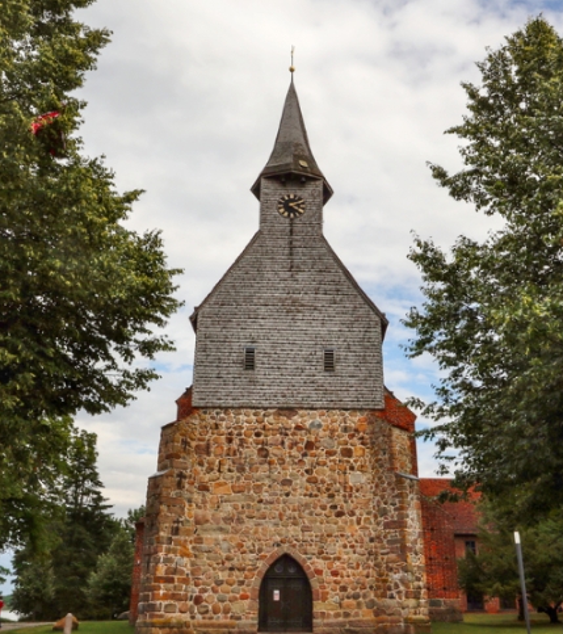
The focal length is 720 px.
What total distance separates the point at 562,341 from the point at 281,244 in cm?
1478

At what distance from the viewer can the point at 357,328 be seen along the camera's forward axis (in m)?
25.3

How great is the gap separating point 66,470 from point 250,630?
44.1 feet

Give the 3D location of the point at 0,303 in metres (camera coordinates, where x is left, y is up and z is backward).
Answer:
(5.01, 0.24, -12.99)

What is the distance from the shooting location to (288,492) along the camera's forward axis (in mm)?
23442

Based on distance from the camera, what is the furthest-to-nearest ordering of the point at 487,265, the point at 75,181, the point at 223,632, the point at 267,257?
1. the point at 267,257
2. the point at 223,632
3. the point at 487,265
4. the point at 75,181

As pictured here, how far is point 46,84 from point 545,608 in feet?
91.2

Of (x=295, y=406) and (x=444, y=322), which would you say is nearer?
(x=444, y=322)

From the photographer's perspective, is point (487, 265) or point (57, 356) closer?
point (57, 356)

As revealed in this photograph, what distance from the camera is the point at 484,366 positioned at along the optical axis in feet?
53.2

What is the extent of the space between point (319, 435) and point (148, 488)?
5.73 meters

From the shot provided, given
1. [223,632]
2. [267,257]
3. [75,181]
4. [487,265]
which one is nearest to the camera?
[75,181]

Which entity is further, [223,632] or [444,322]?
[223,632]

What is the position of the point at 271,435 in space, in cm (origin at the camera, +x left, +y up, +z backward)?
(34, -389, -2387)

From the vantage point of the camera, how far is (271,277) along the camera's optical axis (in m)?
26.0

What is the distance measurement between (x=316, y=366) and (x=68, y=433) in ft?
33.5

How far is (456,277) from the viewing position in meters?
18.4

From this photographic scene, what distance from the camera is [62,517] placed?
35925 mm

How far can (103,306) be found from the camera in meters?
14.3

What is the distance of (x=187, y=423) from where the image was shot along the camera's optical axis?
77.4 ft

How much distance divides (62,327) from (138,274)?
204 centimetres

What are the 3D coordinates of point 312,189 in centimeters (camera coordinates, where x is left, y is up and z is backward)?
(-124, 502, -2816)

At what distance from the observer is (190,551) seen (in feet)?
73.8
